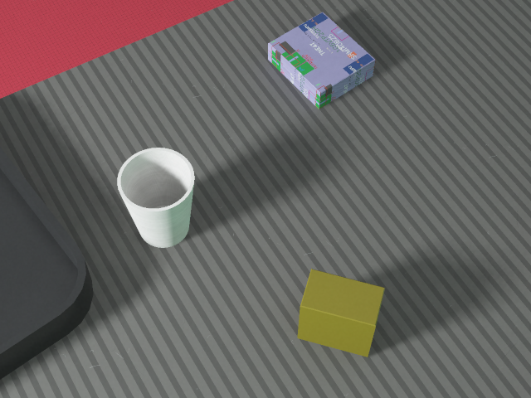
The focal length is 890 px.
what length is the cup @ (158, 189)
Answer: ~3.8 inches.
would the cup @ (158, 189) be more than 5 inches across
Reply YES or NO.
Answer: NO.
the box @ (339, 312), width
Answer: ~2.5 inches.
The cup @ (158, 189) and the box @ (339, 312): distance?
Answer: ~8.8 inches.
